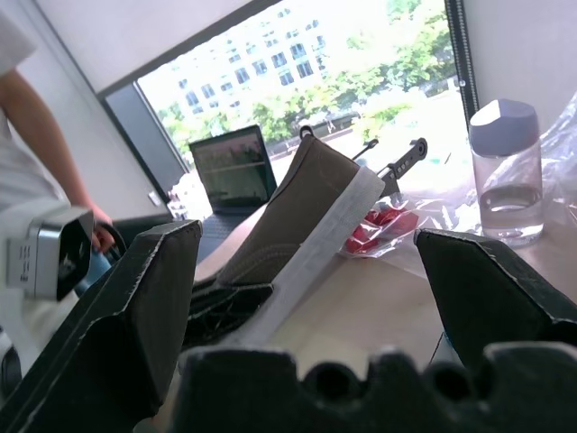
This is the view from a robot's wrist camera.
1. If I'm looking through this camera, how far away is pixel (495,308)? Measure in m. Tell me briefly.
From where the picture was taken, pixel (495,308) is about 0.069 m away.
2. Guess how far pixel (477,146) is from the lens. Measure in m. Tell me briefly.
Seen from the camera, pixel (477,146) lies at a depth of 0.332 m.
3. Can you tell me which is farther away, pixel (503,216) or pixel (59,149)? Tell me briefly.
Of the pair pixel (503,216) and pixel (59,149), the one farther out is pixel (59,149).
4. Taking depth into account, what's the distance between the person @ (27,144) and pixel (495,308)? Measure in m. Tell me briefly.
The 3D distance between the person @ (27,144) and pixel (495,308) comes to 0.932 m.
